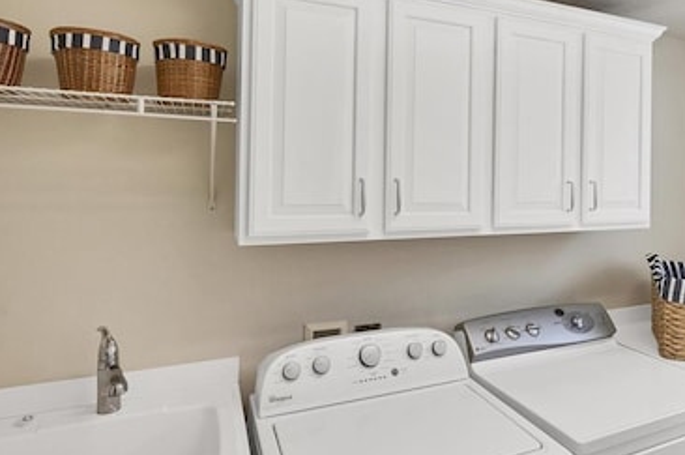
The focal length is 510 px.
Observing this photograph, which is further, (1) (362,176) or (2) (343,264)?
(2) (343,264)

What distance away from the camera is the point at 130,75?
59.5 inches

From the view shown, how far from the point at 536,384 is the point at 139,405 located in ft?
4.18

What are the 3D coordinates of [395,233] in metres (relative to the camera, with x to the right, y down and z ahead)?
(0.18, 0.01, 1.65)

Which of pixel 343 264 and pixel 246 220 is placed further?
pixel 343 264

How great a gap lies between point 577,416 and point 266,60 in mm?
1411

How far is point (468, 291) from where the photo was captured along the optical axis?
2.12 meters

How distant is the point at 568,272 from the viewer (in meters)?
2.27

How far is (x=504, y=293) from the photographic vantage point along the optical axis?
2.18 m

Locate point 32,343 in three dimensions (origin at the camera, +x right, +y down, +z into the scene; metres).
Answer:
(-0.88, 0.32, 1.74)

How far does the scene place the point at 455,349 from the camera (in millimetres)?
1852

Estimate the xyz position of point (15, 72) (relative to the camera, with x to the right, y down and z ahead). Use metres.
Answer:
(-0.82, -0.41, 1.46)

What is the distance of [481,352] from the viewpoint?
76.5 inches

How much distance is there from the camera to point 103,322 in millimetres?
1782

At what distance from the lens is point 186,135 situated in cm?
179

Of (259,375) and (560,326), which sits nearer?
(259,375)

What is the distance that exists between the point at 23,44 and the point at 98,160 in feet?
1.28

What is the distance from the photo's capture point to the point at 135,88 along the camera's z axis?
174cm

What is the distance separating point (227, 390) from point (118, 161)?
32.1 inches

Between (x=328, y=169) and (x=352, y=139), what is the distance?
4.7 inches

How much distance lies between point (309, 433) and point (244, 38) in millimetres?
1140
